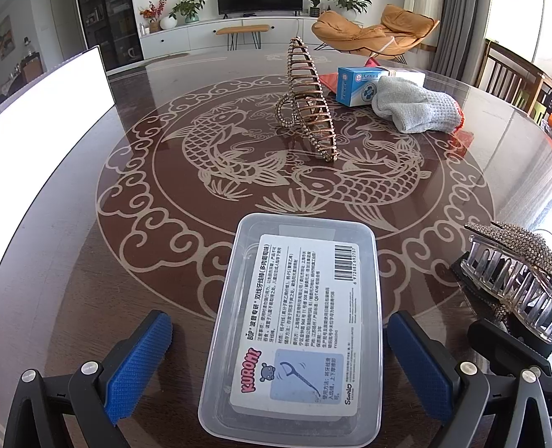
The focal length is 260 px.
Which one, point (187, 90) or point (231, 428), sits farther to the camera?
point (187, 90)

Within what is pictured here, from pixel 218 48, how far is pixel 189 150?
2.75 metres

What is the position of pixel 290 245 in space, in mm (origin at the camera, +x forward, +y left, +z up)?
(99, -6, -8)

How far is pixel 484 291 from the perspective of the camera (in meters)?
0.11

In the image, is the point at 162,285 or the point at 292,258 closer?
the point at 292,258

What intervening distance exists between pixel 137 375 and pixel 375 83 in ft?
1.00

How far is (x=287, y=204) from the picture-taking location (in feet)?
0.52

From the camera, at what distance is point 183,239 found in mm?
142

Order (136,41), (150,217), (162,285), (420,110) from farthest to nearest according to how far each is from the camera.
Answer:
(136,41) > (420,110) > (150,217) > (162,285)

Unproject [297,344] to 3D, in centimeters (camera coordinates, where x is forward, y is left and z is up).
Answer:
(7.5, -0.7, -3.8)

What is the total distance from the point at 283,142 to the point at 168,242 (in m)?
0.12

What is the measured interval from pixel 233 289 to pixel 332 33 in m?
1.85

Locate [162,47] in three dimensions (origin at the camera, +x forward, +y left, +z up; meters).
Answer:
(2.172, 1.265, 2.005)

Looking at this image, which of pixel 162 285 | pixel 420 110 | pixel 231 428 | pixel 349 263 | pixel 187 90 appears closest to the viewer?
pixel 231 428

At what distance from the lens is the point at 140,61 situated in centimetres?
229.3

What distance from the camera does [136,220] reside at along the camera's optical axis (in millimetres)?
152

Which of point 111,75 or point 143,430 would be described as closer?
point 143,430

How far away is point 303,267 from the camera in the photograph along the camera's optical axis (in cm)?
9.3

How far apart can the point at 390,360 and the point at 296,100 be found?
18.2 centimetres

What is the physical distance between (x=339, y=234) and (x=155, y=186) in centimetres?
13.7

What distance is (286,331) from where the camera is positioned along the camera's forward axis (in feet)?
0.26

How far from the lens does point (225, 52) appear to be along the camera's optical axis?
431 millimetres

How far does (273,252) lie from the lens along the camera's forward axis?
9.7 centimetres
